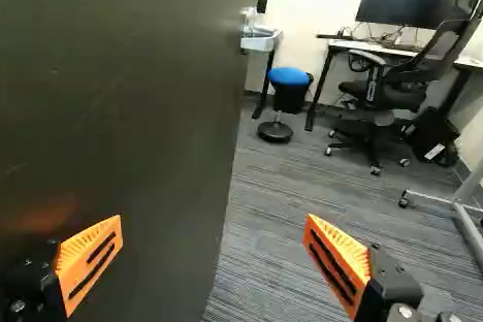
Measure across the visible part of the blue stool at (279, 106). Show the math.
True span ~ 60.9 cm
Endpoints: (267, 140), (293, 68)
Apparent span = sqrt((293 - 267)**2 + (140 - 68)**2) = 77 px
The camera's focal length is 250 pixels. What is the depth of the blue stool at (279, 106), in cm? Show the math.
Distance from the camera = focal length * true span / apparent span = 250 * 60.9 / 77 = 197.7 cm
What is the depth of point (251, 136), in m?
2.244
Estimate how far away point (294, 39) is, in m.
2.587
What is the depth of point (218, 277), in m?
1.109
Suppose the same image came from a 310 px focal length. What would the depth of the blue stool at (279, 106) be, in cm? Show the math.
Distance from the camera = focal length * true span / apparent span = 310 * 60.9 / 77 = 245.2 cm
